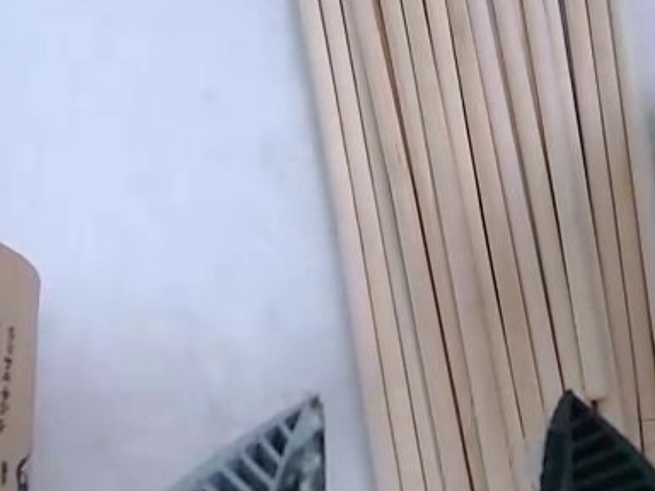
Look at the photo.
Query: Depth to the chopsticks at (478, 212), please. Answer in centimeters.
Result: 19.1 centimeters
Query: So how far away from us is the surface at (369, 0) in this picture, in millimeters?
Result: 213 millimeters
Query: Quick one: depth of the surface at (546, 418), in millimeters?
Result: 170 millimeters
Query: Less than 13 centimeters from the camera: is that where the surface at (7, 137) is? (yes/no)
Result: no
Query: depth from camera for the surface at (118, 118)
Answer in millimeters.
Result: 216 millimeters
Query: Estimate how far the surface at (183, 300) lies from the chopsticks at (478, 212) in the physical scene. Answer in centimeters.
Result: 7.7 centimeters
